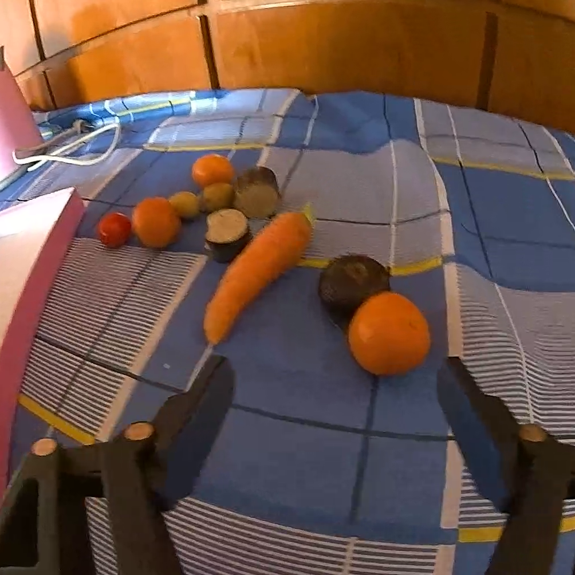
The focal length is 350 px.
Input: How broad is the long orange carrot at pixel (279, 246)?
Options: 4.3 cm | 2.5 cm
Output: 2.5 cm
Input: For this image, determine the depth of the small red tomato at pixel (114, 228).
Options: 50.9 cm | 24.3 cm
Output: 24.3 cm
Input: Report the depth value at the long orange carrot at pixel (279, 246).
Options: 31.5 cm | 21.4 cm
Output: 21.4 cm
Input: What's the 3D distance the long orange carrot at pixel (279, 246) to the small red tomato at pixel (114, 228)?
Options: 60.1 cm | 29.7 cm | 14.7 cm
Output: 14.7 cm
